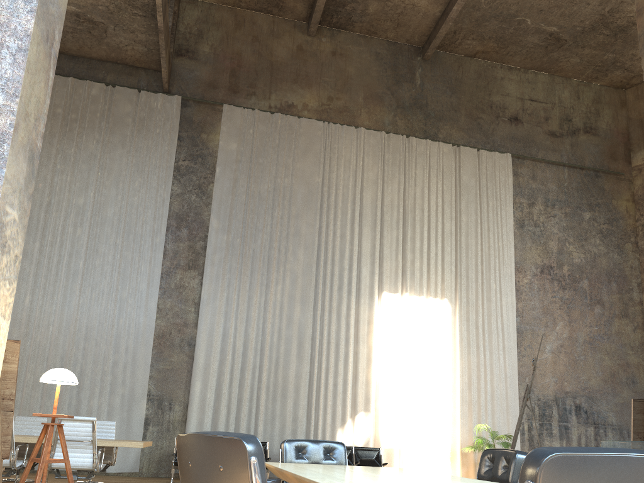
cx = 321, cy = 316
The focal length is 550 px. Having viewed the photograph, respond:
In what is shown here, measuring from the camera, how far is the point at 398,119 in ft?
47.6

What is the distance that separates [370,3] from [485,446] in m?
11.0

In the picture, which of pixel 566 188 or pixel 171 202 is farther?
pixel 566 188

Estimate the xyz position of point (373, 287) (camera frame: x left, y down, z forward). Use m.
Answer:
(-1.23, -0.69, 13.14)

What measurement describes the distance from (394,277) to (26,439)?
8.96m

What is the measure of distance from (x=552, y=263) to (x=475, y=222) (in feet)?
8.00

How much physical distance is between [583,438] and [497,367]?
2.91 m

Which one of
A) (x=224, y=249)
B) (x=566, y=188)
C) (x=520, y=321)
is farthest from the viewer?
(x=566, y=188)

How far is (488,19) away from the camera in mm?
14065

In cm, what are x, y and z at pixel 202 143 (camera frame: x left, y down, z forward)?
(283, -410, 1313)

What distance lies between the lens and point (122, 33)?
1208 cm

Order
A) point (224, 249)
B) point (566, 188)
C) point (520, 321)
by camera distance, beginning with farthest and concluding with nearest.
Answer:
point (566, 188) > point (520, 321) > point (224, 249)

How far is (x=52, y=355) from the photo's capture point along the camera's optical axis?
11.2 metres

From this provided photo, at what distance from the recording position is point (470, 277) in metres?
13.8

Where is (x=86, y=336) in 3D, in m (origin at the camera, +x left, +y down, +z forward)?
(4.90, 0.41, 11.50)

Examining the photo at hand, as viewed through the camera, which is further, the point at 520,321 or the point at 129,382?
the point at 520,321

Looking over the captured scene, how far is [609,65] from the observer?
15.5m

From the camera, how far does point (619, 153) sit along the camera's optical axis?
15.9 metres

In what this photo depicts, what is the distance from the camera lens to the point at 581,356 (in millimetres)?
14248

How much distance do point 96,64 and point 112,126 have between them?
170cm

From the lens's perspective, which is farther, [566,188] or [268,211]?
[566,188]

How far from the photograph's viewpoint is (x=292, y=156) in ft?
44.0

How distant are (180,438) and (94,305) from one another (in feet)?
33.0
